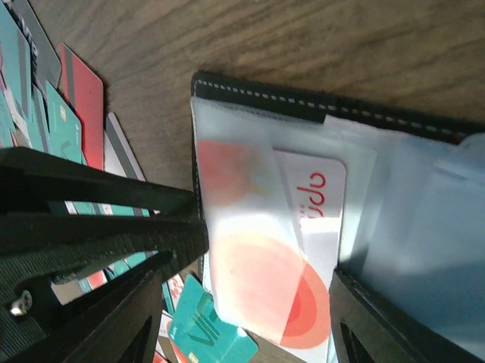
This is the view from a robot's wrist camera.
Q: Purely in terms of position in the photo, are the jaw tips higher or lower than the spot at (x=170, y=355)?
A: higher
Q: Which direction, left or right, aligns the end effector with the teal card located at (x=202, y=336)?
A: left
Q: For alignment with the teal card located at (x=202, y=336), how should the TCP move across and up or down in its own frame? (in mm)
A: left 26 mm, down 93 mm
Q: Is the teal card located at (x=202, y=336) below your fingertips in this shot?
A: yes
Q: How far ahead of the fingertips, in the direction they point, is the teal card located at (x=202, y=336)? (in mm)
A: approximately 52 mm
